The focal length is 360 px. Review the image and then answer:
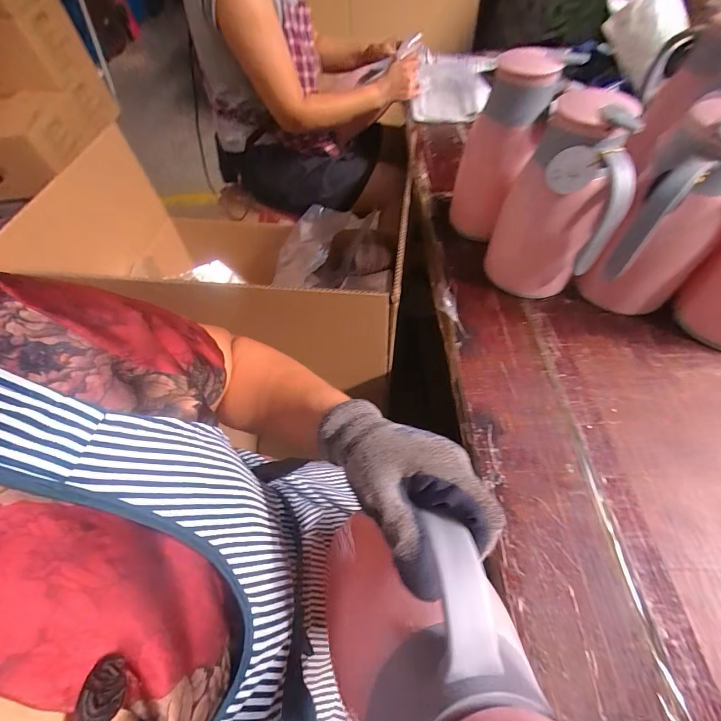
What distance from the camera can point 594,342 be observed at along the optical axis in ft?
1.742

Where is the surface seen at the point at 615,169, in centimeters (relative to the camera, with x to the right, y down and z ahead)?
(28.0, -20.9, 39.1)

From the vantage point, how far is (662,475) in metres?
0.422

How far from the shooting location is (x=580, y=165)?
0.415m

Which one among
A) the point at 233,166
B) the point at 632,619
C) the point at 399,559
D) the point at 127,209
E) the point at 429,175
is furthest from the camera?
the point at 233,166

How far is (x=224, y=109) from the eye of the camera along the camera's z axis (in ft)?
3.206

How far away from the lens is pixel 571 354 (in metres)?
0.521

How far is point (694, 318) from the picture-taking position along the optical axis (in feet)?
1.647

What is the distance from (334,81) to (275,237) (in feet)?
2.547

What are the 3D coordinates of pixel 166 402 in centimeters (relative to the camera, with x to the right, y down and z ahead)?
(-12.3, 2.7, 22.5)

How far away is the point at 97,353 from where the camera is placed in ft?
0.598

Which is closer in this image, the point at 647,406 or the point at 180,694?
the point at 180,694

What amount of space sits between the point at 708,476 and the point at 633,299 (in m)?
0.251

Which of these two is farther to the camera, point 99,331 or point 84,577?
point 99,331

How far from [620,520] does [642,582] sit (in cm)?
5.9

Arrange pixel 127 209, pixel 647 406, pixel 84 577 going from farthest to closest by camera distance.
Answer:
pixel 127 209 → pixel 647 406 → pixel 84 577

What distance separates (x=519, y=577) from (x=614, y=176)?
1.468 ft

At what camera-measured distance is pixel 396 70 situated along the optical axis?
94.1 cm

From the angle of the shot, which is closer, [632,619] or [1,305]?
[1,305]

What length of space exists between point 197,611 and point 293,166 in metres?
1.141

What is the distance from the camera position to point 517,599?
14.41 inches

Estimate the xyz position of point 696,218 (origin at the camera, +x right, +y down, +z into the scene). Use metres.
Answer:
(0.399, -0.169, 0.424)

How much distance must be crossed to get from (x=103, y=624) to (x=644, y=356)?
636mm
